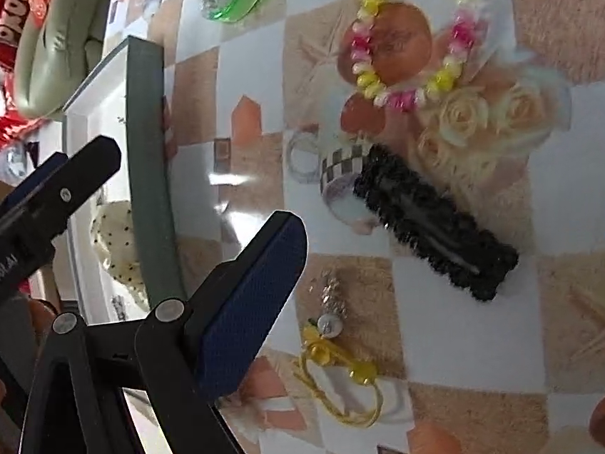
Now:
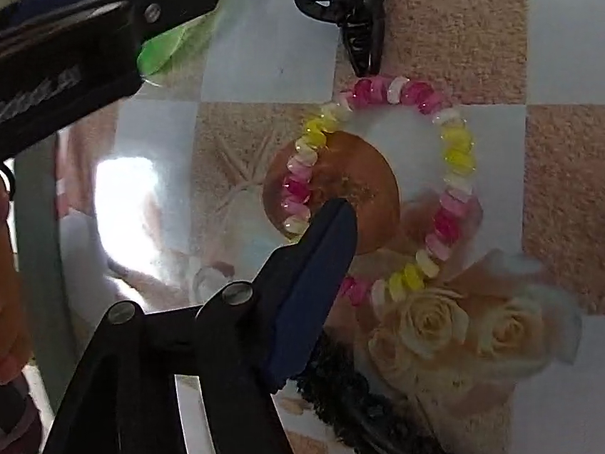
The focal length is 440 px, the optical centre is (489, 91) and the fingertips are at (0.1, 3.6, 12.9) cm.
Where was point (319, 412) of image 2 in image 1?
[384, 220]
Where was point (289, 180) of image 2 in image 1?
[354, 39]
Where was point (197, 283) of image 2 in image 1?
[289, 149]
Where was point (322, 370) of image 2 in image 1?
[384, 181]
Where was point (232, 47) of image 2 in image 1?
out of view
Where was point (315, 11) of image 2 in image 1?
out of view
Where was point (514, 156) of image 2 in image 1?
out of view
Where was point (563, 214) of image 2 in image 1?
[543, 13]
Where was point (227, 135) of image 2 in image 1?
[308, 32]
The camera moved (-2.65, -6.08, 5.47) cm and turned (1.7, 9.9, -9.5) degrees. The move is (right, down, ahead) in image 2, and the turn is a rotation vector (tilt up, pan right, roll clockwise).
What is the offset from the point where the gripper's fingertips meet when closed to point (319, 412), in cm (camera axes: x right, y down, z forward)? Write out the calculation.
Match in image 1: (384, 220)
Lens distortion: too large to triangulate
Estimated depth ≈ 11.2 cm
Right of the camera ≈ -5.8 cm
Down from the camera ≈ 11.0 cm
From the fingertips = (right, down, depth) − fingertips = (-5.8, 11.0, 11.2) − (0.1, 3.6, 12.9) = (-5.9, 7.4, -1.7) cm
Between the fingers? no
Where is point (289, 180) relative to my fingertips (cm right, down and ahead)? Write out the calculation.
Match in image 1: (354, 39)
Lens distortion: too large to triangulate
Estimated depth ≈ 13.2 cm
Right of the camera ≈ -6.6 cm
Down from the camera ≈ 2.9 cm
From the fingertips = (right, down, depth) − fingertips = (-6.6, 2.9, 13.2) − (0.1, 3.6, 12.9) = (-6.7, -0.7, 0.3) cm
Between the fingers? no
